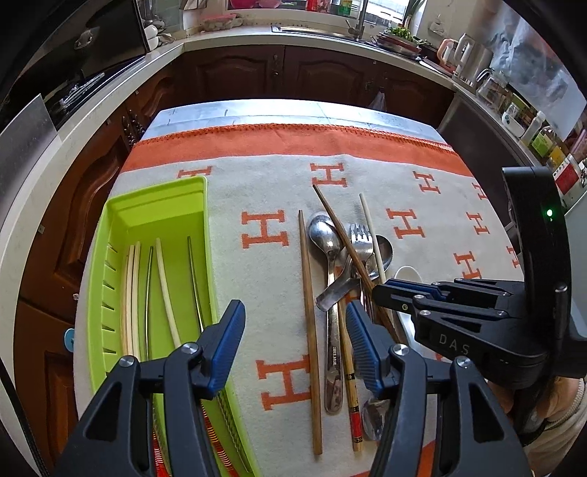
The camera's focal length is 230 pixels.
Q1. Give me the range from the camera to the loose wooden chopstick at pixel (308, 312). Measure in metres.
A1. The camera is 0.188 metres from the loose wooden chopstick at pixel (308, 312).

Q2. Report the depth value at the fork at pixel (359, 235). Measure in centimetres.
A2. Estimated at 21.9 centimetres.

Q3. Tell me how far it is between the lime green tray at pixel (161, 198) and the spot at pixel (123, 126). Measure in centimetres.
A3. Somewhere around 31.2 centimetres.

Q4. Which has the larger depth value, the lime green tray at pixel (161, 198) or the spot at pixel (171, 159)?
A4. The spot at pixel (171, 159) is the farther one.

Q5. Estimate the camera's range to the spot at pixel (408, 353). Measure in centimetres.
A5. The camera is 7.1 centimetres from the spot at pixel (408, 353).

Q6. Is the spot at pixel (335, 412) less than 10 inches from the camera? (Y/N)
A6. Y

